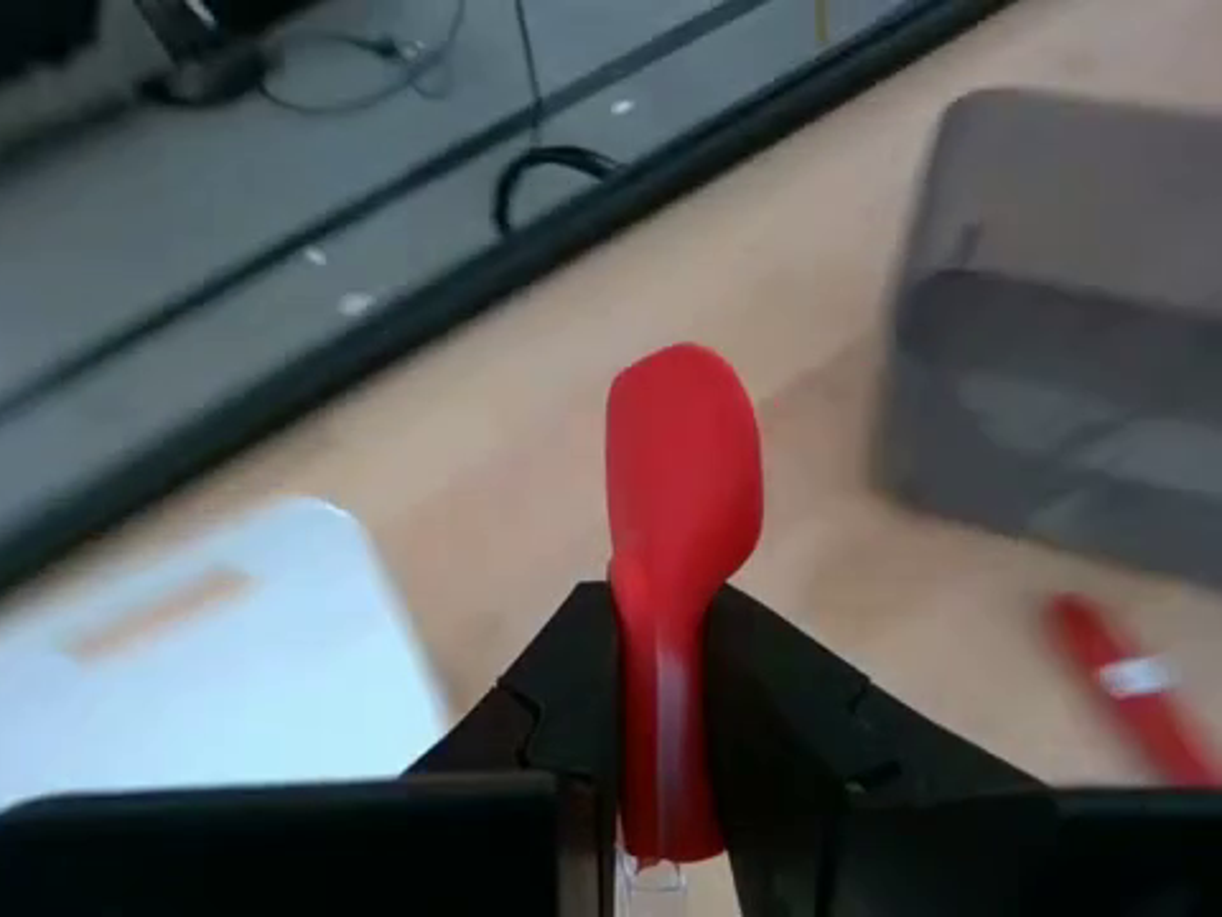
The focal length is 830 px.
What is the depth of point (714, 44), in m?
1.85
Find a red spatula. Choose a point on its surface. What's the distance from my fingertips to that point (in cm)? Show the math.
Where the fingertips would meet: at (653, 611), depth ≈ 11.0 cm
Red spatula: at (681, 447), depth ≈ 9.4 cm
Ahead = object depth − fingertip depth = 9.4 − 11.0 = -1.6 cm
Right of the fingertips ≈ 0.2 cm
Down from the fingertips ≈ -2.1 cm
Distance = √(ahead² + right² + down²) = √((-1.6)² + 0.2² + (-2.1)²) = 2.6 cm
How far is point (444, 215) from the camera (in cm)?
164.5
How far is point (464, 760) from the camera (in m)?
0.06
